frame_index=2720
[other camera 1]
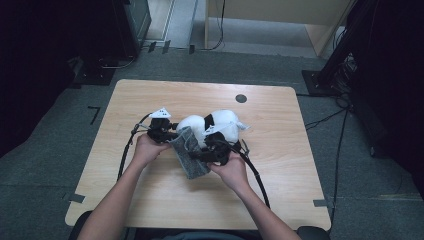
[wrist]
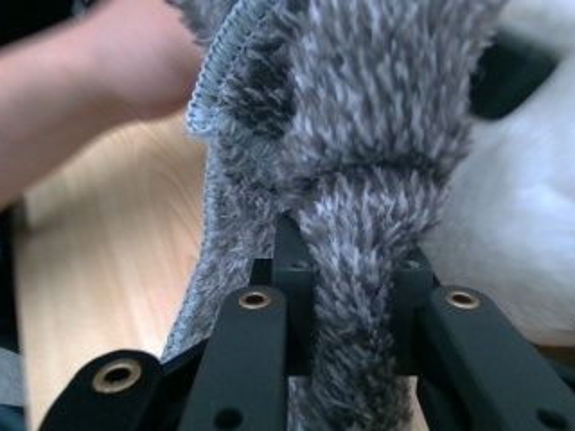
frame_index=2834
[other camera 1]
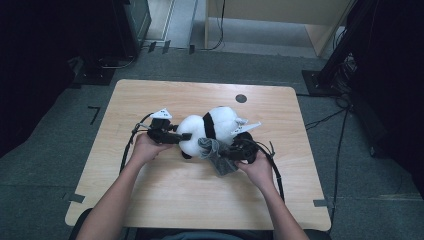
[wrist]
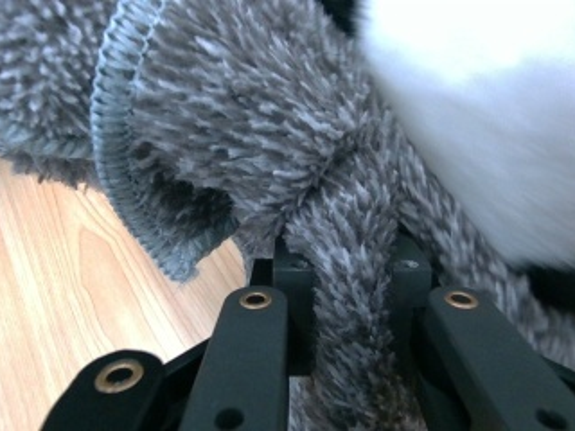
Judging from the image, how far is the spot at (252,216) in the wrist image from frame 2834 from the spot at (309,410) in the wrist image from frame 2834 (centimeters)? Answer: 4.3 centimetres
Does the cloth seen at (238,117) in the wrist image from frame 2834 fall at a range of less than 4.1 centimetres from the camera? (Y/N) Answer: N.
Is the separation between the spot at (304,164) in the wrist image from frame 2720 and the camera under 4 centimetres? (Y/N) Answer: N.
